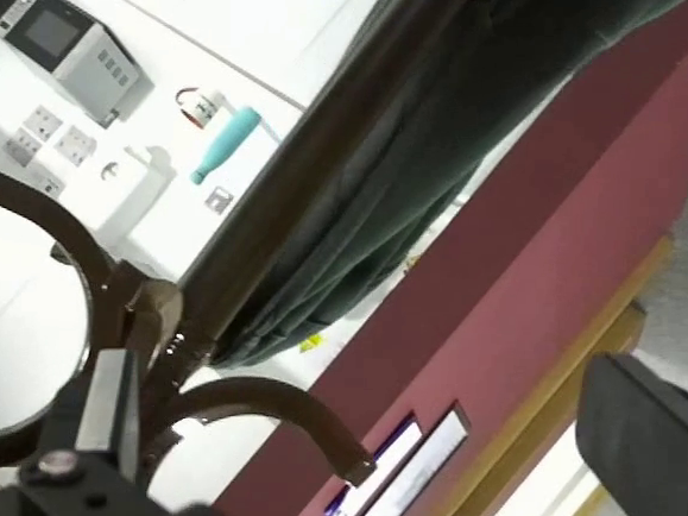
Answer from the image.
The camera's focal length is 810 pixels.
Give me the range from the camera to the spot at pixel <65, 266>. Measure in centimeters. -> Its depth is about 247.6 centimeters.
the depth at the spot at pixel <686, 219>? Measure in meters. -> Its depth is about 3.344 meters.
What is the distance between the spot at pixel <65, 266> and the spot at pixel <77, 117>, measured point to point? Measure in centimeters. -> roughly 83.0 centimeters
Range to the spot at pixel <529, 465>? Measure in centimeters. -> The depth is 419.5 centimeters.
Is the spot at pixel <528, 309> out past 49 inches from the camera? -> yes
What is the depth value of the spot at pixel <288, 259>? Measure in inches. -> 21.2 inches, roughly.
